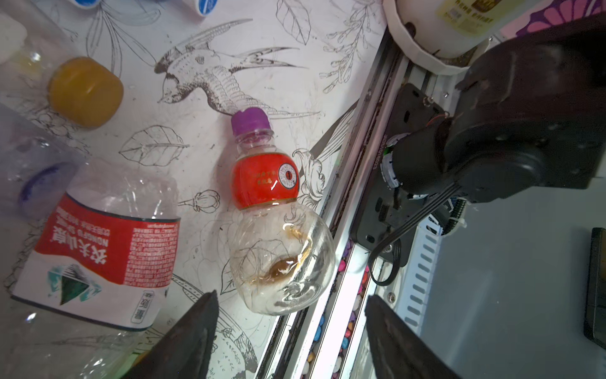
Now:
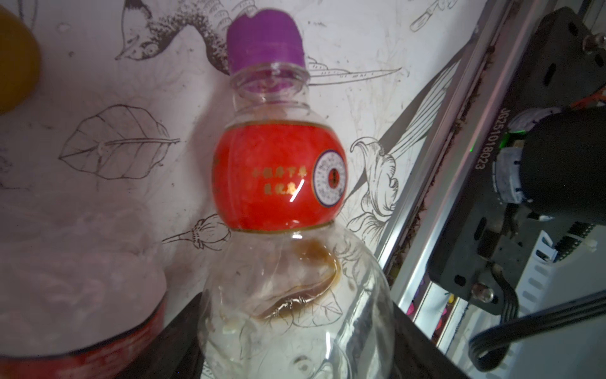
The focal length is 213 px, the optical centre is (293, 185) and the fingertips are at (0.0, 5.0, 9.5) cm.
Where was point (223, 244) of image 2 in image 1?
[214, 209]
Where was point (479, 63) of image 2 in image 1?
[373, 111]
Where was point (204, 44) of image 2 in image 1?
[206, 96]
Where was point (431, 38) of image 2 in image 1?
[336, 96]
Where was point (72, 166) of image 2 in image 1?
[125, 157]
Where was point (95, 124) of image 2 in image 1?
[142, 135]
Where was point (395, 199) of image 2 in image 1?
[323, 186]
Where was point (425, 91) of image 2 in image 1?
[336, 124]
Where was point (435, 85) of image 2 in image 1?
[341, 121]
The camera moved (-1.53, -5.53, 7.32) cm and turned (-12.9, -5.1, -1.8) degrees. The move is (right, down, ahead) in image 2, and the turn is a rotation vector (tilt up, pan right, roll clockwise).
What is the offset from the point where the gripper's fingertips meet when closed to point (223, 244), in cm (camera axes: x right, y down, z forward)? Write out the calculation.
In image 1: (214, 209)
Lens distortion: small
With the camera's turn undone = (214, 209) rotated by (12.9, 5.1, 1.8) degrees = (235, 159)
Shift in y = 159 − 244 = -85 px
Pixels from centre = 159 − 185 = -26 px
Depth = (focal length × move down − pixels from centre × move ahead) / shift = (213 × (-5.53) − (-26) × 7.32) / (-85) = (-1177.89 − (-190.32)) / (-85) = -987.57 / (-85) = 11.6 cm
Right of the camera ≈ -3.8 cm
Down from the camera ≈ 3.0 cm
Offset = (right, down, depth) − fingertips = (-3.8, 3.0, 11.6) − (0.0, 5.0, 9.5) = (-3.8, -2.0, 2.1) cm
Between the fingers? no
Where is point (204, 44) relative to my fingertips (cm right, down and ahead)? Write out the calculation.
In image 1: (206, 96)
Lens distortion: small, but non-square pixels can throw off triangulation
Depth by eye ≈ 10.5 cm
Right of the camera ≈ -4.4 cm
Down from the camera ≈ -6.5 cm
Offset = (right, down, depth) − fingertips = (-4.4, -6.5, 10.5) − (0.0, 5.0, 9.5) = (-4.4, -11.5, 1.0) cm
Between the fingers? no
